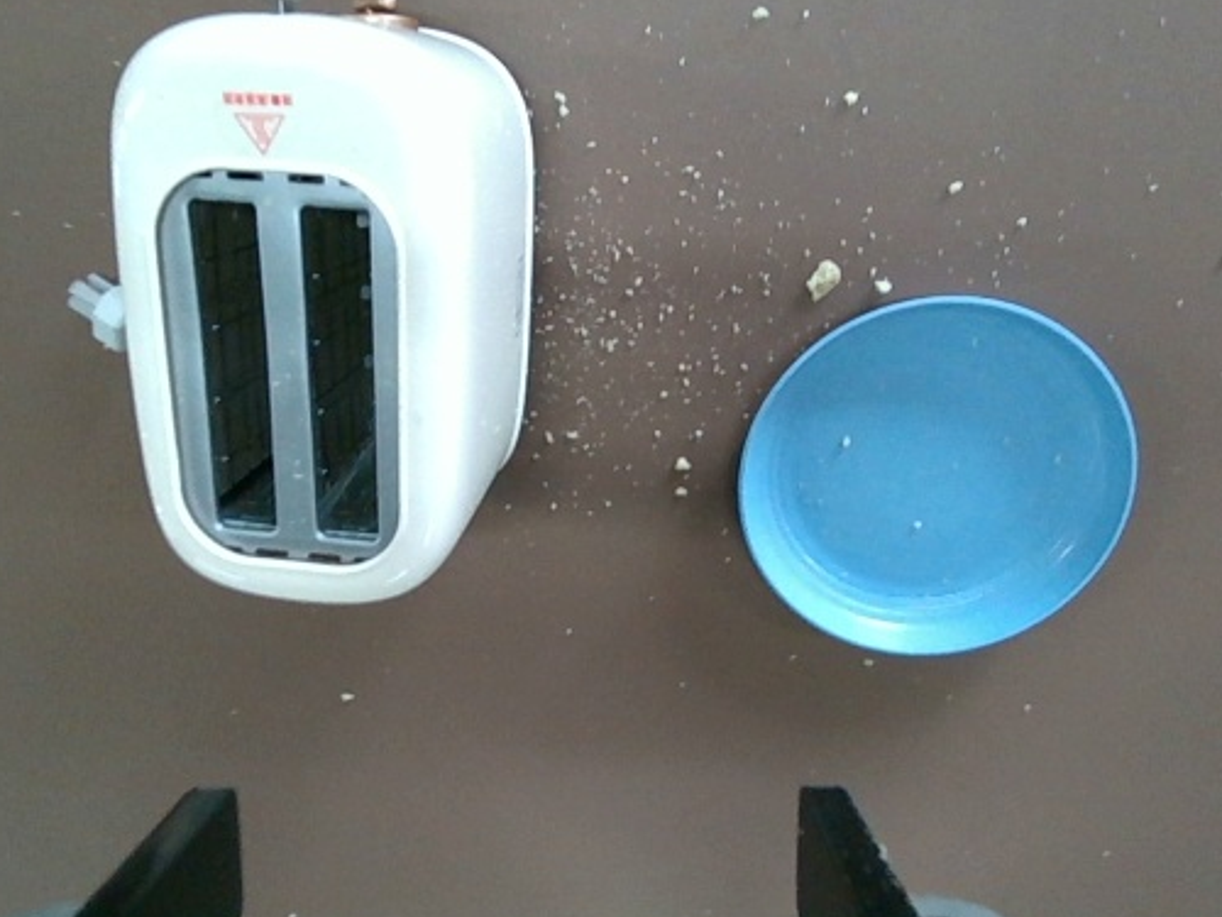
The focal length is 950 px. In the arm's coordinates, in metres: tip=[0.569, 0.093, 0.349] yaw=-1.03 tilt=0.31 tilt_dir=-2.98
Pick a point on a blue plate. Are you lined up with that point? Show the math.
Blue plate: pixel (942, 463)
Spot straight below the gripper: (640, 319)
Gap right in the image: about 0.159 m
Gap up in the image: about -0.075 m
Image right, in the arm's axes = (cos(yaw), sin(yaw)) = (cos(-1.03), sin(-1.03)) = (0.515, -0.857)
Image up, in the arm's axes = (-sin(yaw), cos(yaw)) = (0.857, 0.515)
Move = gap right * image right + gap up * image up = 0.159 * (0.515, -0.857) + (-0.075) * (0.857, 0.515) = (0.018, -0.175) m
Goal = tip + move = (0.569, 0.093) + (0.018, -0.175) = (0.587, -0.082) m
Length of the move = sqrt(0.018^2 + (-0.175)^2) = 0.176 m
Lined up (within 0.02 m)? 0.176 >= 0.02, so no
